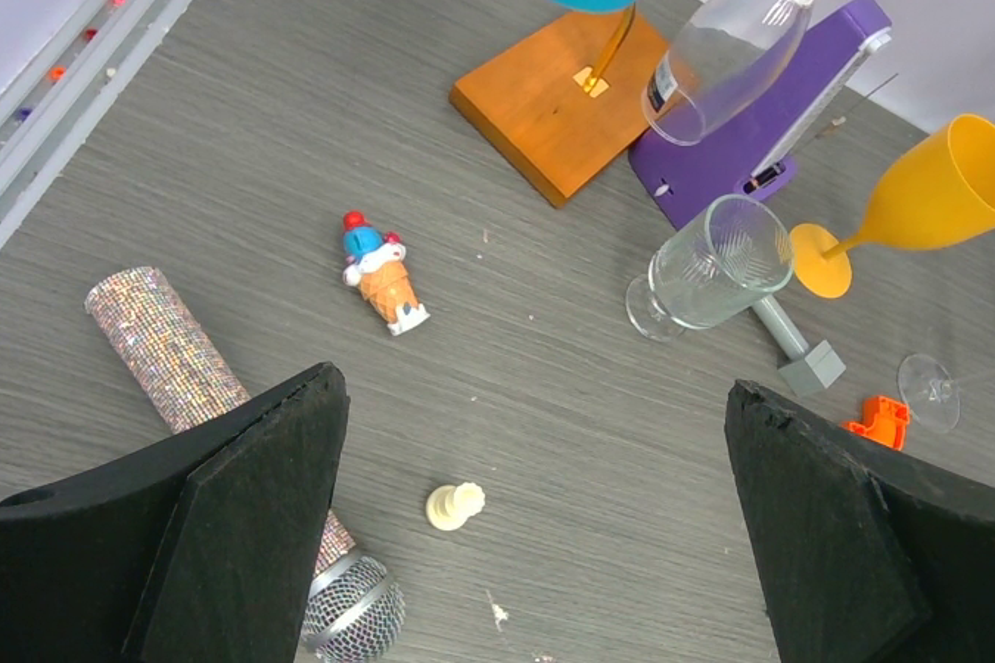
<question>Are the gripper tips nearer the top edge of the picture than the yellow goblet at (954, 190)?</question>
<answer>no</answer>
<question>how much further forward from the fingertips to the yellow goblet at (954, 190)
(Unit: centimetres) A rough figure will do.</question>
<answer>25 centimetres</answer>
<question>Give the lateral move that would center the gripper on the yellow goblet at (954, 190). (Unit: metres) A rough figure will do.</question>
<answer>0.28 metres to the right</answer>
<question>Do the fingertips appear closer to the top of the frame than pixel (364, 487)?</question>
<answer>yes</answer>
